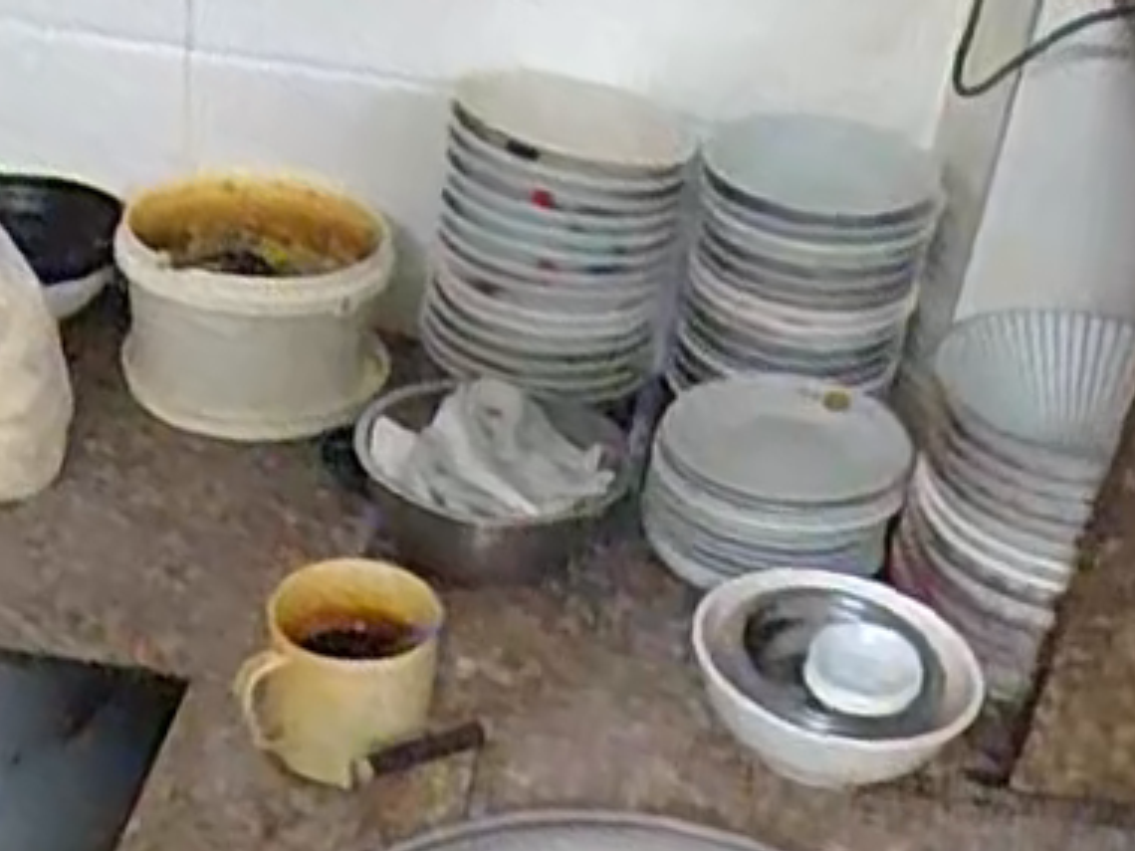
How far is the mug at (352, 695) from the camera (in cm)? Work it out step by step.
Edges: (342, 556), (342, 789)
Actual size ≈ 13.5 cm
Size in the image = 789 - 556 = 233 px
Focal length ≈ 1710 px
Depth = focal length * actual size / size in the image = 1710 * 13.5 / 233 = 99.1 cm
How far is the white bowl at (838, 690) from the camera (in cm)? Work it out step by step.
Edges: (702, 678), (985, 678)
Actual size ≈ 17.4 cm
Size in the image = 985 - 702 = 283 px
Depth = focal length * actual size / size in the image = 1710 * 17.4 / 283 = 105.1 cm
